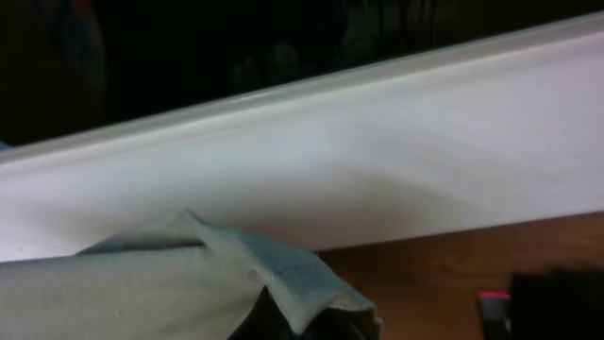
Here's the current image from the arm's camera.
(1) Report the depth value at the white wall at pixel (378, 161). I need it in inches.
Solution: The white wall at pixel (378, 161) sits about 19.9 inches away.
(2) how far away is the spot at (368, 121) from the camera in this shot
I need it in inches.
Solution: The spot at (368, 121) sits about 18.0 inches away.
(3) Checking: how far is the spot at (381, 249) from my camera right now? I need it in inches.
Solution: 25.0 inches or so.
(4) Ranking the spot at (495, 119) and the spot at (66, 192) by distance from the camera, which comes out farther?
Solution: The spot at (66, 192) is more distant.
(5) Tell me the distance from the viewpoint to the spot at (444, 229). I need it in inches.
Solution: Looks like 24.8 inches.
(6) Compute the norm of the vector from the spot at (444, 229) to the white wall at pixel (378, 161). I need it in inches.
Solution: Approximately 9.7 inches.
